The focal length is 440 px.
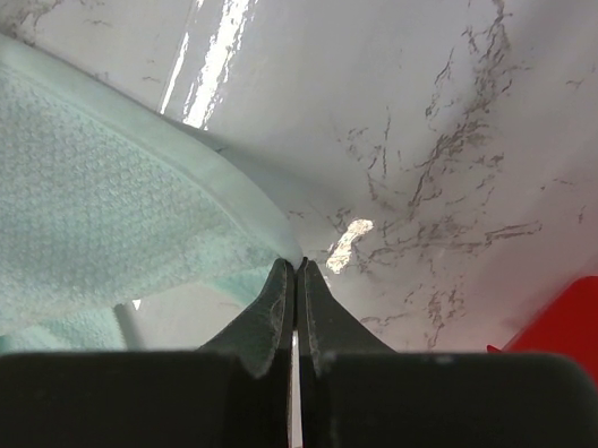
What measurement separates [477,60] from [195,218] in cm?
11.1

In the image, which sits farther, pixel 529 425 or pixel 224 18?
pixel 224 18

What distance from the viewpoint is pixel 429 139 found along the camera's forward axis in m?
0.149

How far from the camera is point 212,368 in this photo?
34 mm

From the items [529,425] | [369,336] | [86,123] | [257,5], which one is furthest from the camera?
[86,123]

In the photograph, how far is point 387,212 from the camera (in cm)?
16.4

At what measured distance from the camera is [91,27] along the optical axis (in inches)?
6.18

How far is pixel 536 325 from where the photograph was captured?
16.4 centimetres

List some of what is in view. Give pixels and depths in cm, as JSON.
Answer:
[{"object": "towel", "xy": [67, 208], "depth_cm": 17.4}]

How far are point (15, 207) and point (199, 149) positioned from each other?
80 mm

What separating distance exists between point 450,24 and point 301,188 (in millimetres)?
74

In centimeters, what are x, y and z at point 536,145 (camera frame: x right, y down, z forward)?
(7.7, -2.6, 14.2)

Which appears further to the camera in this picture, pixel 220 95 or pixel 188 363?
pixel 220 95

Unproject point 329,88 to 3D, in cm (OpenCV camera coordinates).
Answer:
(1.0, -4.6, 14.8)

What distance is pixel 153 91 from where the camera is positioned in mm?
163

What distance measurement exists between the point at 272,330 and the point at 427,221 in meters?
0.093

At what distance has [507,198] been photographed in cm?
15.2

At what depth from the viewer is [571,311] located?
0.148 metres
